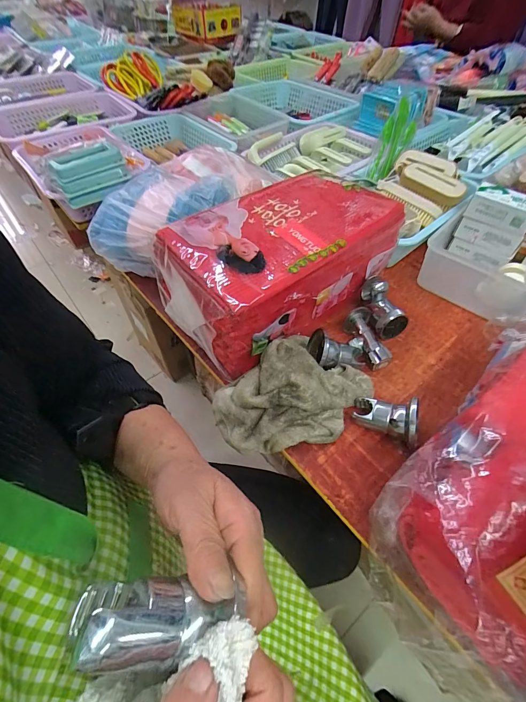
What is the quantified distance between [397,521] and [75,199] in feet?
2.385

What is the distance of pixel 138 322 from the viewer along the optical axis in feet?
3.154

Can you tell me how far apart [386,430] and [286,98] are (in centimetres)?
116.5

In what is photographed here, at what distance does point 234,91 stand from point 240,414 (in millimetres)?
1047

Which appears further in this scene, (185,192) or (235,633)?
(185,192)

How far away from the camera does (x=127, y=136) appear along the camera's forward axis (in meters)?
0.923

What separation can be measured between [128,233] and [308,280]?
334 mm

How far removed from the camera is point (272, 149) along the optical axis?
2.569 feet

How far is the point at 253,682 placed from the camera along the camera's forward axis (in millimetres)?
155

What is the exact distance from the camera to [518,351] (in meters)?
0.364

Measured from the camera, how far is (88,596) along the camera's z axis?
6.43 inches

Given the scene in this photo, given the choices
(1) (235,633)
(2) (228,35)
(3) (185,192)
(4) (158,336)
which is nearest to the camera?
(1) (235,633)

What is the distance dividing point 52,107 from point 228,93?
55.1cm

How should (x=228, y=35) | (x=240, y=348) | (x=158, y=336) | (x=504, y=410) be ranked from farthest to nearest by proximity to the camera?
(x=228, y=35) > (x=158, y=336) > (x=240, y=348) > (x=504, y=410)

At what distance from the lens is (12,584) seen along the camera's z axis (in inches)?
6.29

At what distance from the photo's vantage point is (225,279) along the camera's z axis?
0.367 metres

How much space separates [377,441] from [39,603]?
0.356 metres

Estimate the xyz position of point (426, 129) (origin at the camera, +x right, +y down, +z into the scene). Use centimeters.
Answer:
(41.1, -55.5, 83.4)

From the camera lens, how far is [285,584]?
0.362 m

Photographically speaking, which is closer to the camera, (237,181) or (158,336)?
(237,181)

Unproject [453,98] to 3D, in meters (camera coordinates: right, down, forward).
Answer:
(0.581, -0.771, 1.018)

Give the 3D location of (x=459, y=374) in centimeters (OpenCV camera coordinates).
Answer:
(27.9, 3.3, 47.1)
